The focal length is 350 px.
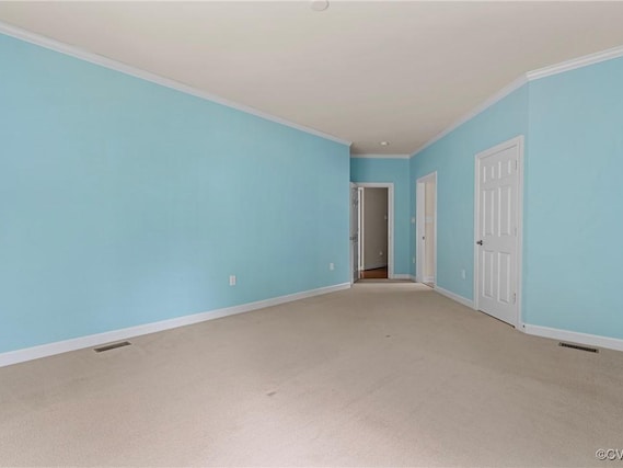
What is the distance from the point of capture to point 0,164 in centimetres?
270

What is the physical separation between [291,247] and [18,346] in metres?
3.18

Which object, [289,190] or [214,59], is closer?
[214,59]

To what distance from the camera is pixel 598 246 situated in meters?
3.15

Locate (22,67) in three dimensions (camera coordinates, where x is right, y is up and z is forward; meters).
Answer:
(-2.28, 1.31, 2.82)

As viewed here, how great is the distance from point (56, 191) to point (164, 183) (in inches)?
37.7

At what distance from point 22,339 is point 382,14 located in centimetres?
367

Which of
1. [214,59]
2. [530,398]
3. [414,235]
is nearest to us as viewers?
[530,398]

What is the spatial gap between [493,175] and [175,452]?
4159mm

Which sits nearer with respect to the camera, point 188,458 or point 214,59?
point 188,458

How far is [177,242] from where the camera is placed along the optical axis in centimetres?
380

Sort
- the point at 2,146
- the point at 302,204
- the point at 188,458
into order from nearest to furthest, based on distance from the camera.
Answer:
1. the point at 188,458
2. the point at 2,146
3. the point at 302,204

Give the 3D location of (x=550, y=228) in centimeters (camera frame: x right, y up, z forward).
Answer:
(231, 5, 342)

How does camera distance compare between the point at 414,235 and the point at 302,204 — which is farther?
the point at 414,235

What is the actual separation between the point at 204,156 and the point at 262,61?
51.8 inches

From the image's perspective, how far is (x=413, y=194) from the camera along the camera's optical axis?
7.20 m

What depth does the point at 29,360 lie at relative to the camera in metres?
2.82

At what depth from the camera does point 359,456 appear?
1.64m

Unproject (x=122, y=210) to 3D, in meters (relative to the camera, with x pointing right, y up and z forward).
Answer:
(-1.79, 0.22, 3.37)

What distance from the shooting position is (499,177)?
13.4 ft

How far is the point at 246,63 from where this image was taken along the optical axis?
128 inches

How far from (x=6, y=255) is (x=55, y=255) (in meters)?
0.31

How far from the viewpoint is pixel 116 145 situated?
3.33m
